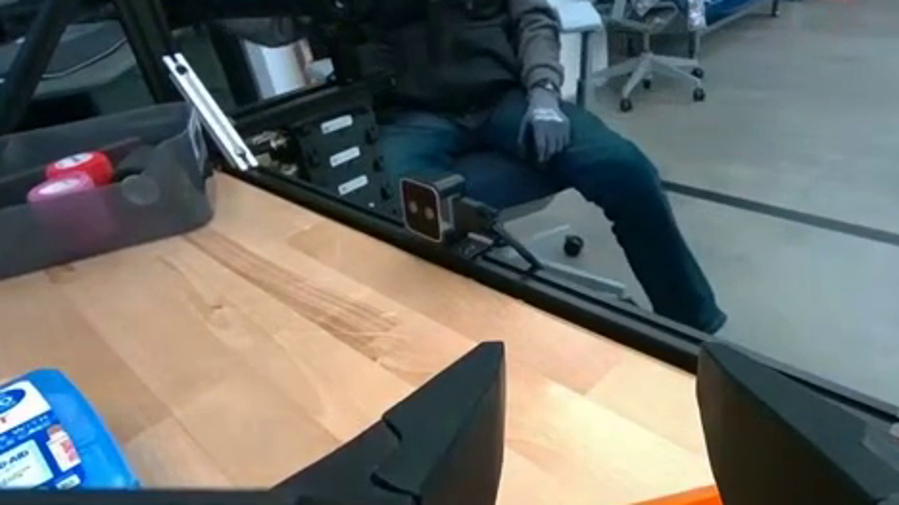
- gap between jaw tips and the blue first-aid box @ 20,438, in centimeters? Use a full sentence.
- Distance from the claw tips to the blue first-aid box @ 20,438 is estimated at 31.6 centimeters.
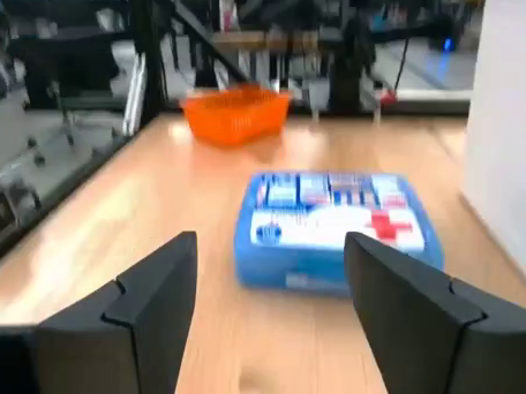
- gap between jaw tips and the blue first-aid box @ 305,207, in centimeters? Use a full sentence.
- Distance from the claw tips to the blue first-aid box @ 305,207 is estimated at 21.8 centimeters.
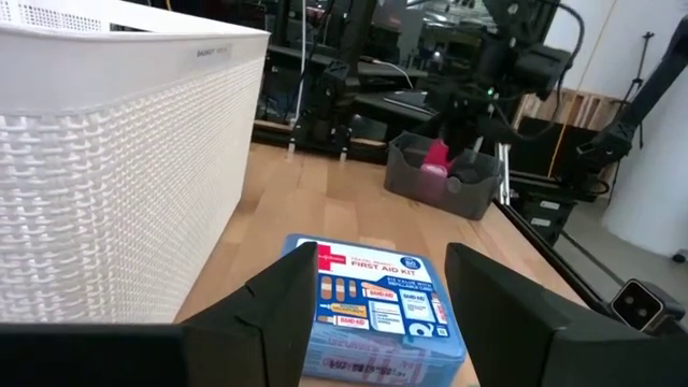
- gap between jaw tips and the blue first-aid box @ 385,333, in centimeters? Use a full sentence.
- Distance from the claw tips to the blue first-aid box @ 385,333 is estimated at 18.2 centimeters.
